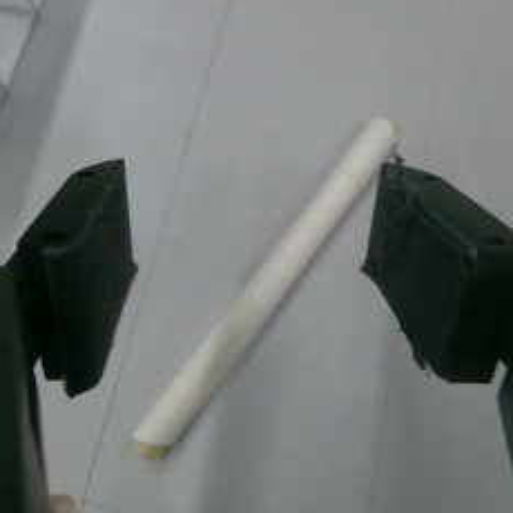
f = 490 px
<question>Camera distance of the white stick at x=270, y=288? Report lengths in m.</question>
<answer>0.168 meters</answer>
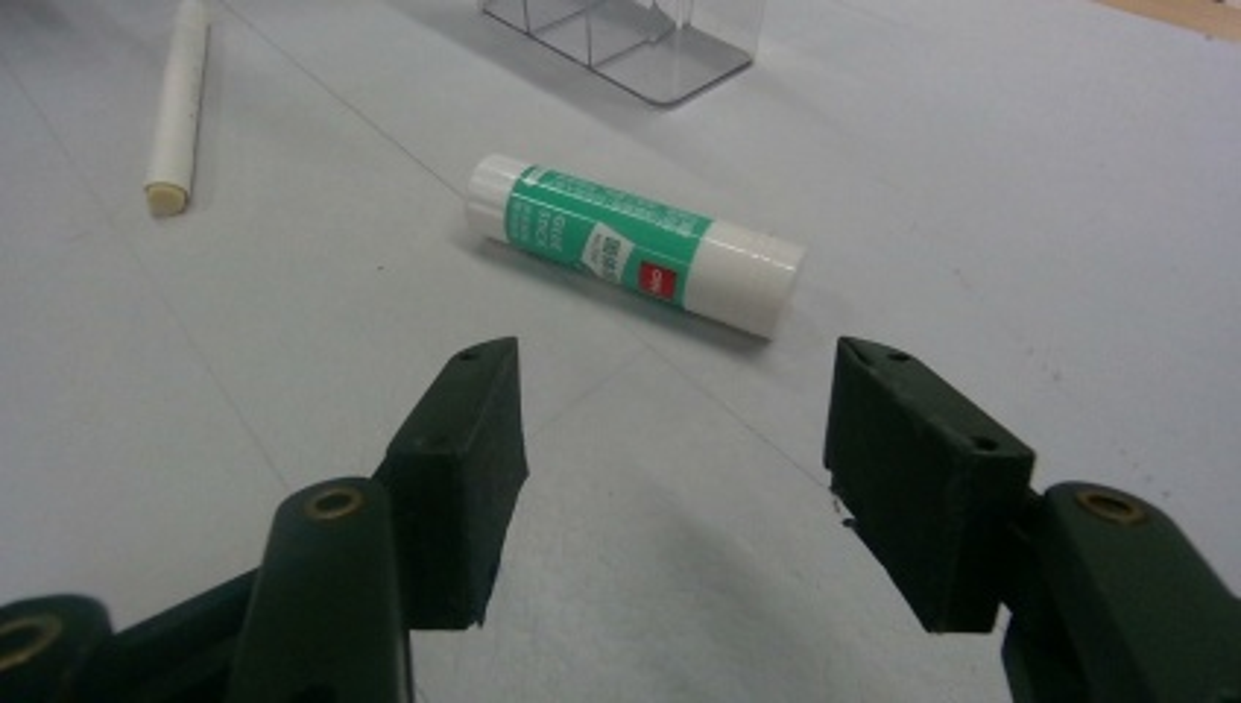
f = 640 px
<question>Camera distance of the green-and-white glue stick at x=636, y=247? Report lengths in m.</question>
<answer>0.168 meters</answer>
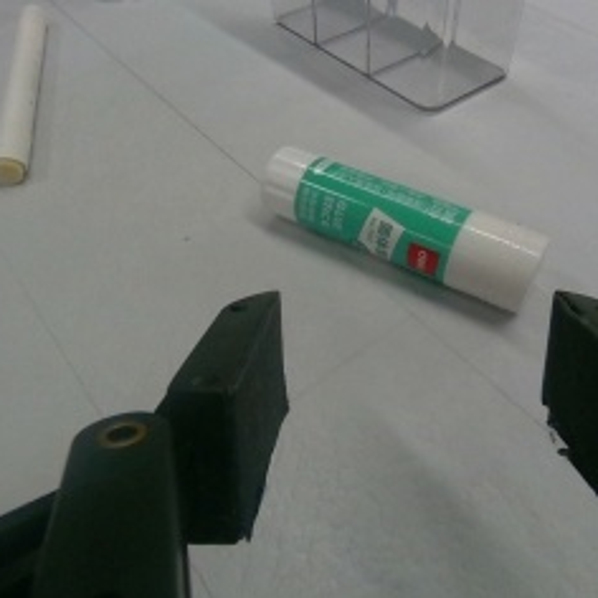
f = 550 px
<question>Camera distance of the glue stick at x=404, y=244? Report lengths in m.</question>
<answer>0.174 meters</answer>
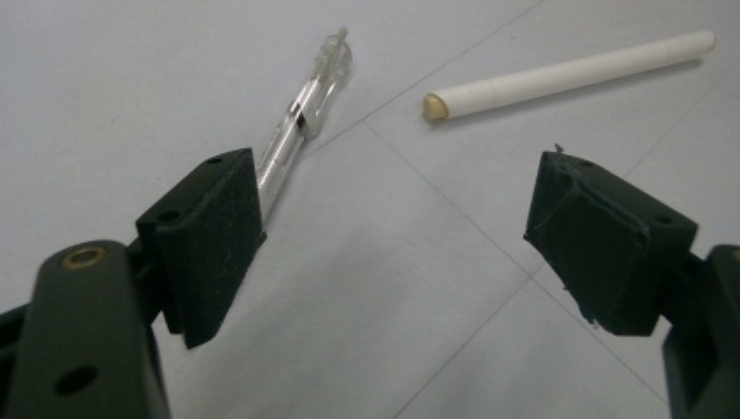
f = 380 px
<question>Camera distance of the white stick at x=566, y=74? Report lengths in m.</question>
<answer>0.167 meters</answer>
